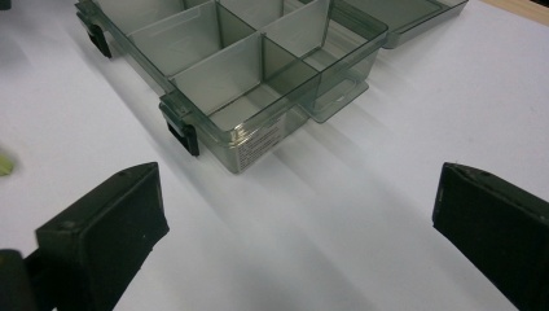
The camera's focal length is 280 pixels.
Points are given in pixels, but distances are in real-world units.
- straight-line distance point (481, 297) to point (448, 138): 0.094 metres.
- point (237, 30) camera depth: 0.186 metres.
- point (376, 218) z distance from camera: 0.150 metres.
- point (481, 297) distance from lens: 0.130 metres.
